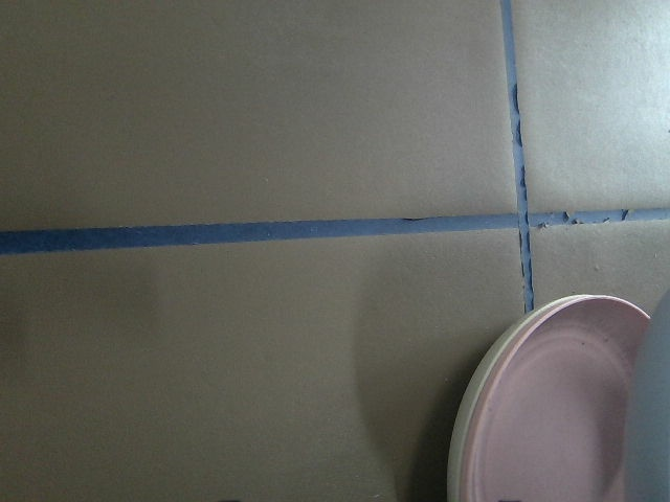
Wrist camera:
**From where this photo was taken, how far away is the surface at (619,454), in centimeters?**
36.5

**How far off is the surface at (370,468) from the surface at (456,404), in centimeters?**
7.0

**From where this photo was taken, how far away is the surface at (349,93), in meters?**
0.281

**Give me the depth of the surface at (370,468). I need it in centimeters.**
28.1

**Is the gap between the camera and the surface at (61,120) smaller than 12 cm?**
no

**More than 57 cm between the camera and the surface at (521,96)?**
no

